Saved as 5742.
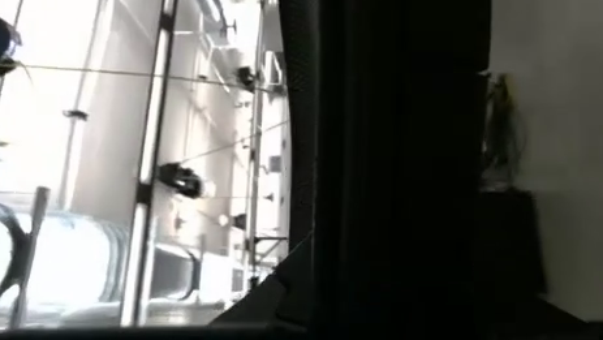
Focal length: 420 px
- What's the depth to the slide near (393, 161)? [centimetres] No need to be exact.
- 6 centimeters.
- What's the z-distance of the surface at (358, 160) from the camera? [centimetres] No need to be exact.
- 6 centimeters.
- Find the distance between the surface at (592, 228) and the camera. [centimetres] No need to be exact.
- 187 centimeters.
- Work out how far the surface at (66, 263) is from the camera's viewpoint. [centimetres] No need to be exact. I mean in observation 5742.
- 257 centimeters.
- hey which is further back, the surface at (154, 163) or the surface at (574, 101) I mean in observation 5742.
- The surface at (154, 163).
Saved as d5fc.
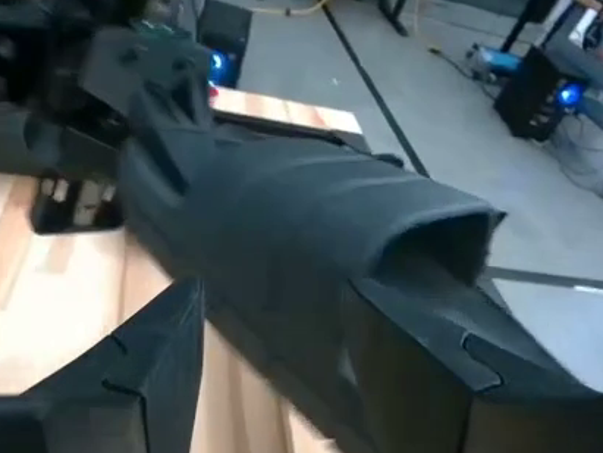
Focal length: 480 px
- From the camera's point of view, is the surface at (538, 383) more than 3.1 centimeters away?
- Yep.
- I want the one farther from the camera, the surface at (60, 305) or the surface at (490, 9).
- The surface at (490, 9).
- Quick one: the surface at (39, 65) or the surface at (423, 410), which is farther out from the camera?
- The surface at (39, 65).
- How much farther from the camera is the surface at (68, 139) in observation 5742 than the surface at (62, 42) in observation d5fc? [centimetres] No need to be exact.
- 268 centimeters.
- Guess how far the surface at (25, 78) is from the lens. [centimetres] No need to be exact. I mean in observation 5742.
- 261 centimeters.
